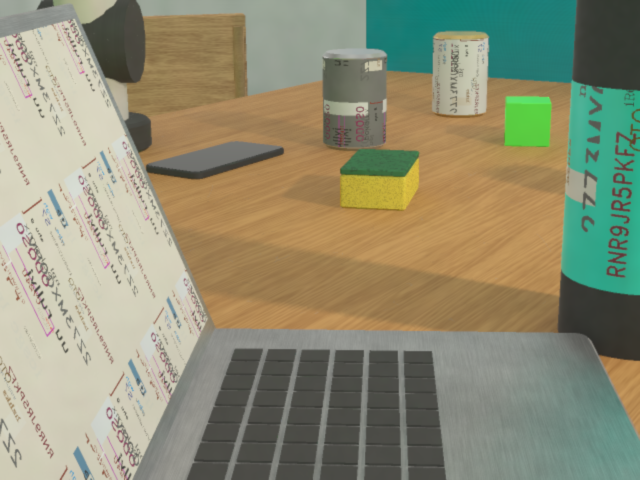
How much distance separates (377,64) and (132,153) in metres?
0.628

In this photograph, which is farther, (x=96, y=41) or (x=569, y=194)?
(x=96, y=41)

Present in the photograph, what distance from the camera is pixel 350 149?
118.4 centimetres

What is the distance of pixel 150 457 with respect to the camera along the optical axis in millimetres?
455

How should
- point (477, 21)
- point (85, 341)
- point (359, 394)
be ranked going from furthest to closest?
point (477, 21) > point (359, 394) > point (85, 341)

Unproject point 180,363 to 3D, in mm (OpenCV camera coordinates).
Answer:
(-72, 64, 534)

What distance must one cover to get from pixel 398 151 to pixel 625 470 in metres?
0.580

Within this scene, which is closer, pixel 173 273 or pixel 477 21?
pixel 173 273

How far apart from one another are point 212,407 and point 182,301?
8.1 cm

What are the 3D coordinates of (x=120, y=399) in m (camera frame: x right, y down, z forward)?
(-0.086, 0.069, 0.444)

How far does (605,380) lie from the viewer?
53.9 cm

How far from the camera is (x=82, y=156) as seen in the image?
50.2cm

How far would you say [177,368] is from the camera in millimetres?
527

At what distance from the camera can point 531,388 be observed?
1.740ft

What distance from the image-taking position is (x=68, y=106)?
0.507 m

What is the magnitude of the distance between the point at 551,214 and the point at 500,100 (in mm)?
666

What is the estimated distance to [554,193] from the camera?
98.2 cm

